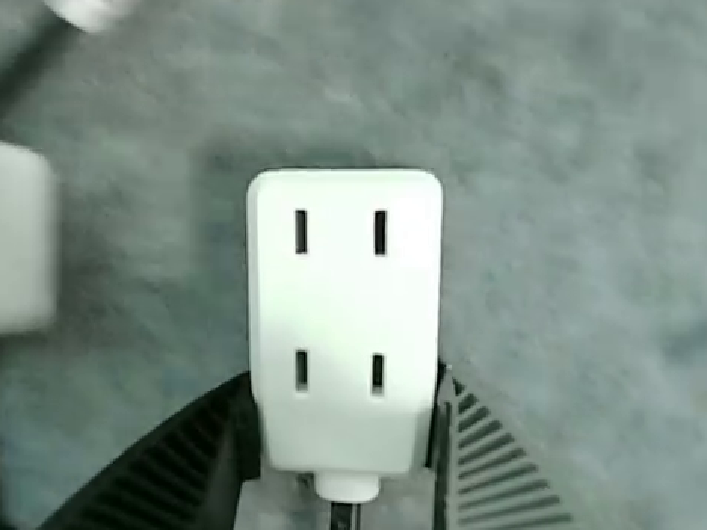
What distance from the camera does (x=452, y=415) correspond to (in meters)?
0.112

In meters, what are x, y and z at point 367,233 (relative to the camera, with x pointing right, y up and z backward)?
(0.002, 0.005, -0.116)

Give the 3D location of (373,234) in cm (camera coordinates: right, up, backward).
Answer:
(0.3, 0.5, -11.7)

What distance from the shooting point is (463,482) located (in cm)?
9.7

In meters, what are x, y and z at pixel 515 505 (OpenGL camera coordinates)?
(0.022, -0.032, -0.094)

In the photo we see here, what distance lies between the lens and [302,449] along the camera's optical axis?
12.2 cm

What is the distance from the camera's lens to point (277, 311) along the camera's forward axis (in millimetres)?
117

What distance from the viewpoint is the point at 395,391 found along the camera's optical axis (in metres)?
0.119

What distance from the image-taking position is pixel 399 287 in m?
0.117

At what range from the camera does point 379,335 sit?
117mm

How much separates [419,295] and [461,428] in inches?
0.90

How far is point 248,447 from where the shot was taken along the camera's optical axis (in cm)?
12.0

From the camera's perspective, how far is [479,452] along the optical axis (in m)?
0.105
